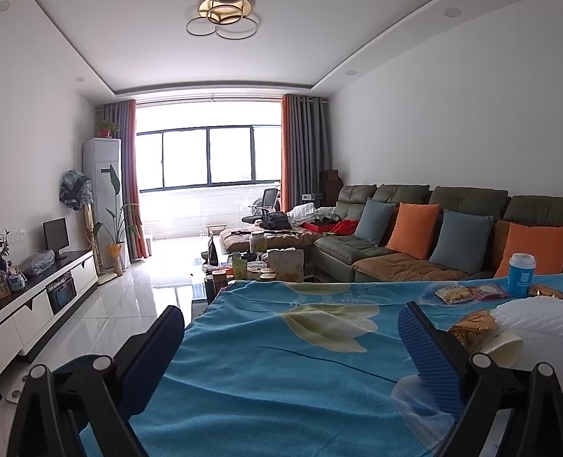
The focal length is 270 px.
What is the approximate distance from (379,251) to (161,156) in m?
4.243

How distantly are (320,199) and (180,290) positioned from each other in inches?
90.80

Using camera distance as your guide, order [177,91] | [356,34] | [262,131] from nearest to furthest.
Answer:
[356,34] → [177,91] → [262,131]

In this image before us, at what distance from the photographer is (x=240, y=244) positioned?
233.7 cm

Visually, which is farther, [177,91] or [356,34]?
[177,91]

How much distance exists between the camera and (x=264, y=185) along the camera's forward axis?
5.197m

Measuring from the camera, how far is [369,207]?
7.872 ft

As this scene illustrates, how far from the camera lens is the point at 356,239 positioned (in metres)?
2.333

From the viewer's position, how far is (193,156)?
4.719 m

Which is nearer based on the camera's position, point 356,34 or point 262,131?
point 356,34

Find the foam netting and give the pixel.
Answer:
(548, 336)

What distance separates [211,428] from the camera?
6.71 inches

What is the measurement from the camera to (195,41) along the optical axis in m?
2.023

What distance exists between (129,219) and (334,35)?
3359 millimetres

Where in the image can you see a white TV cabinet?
(38, 297)

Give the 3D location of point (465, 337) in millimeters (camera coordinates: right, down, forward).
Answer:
(163, 97, 179)

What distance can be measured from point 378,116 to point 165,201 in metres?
3.870

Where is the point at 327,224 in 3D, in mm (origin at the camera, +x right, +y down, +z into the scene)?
(507, -46, 2924)

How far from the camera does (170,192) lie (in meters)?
4.655
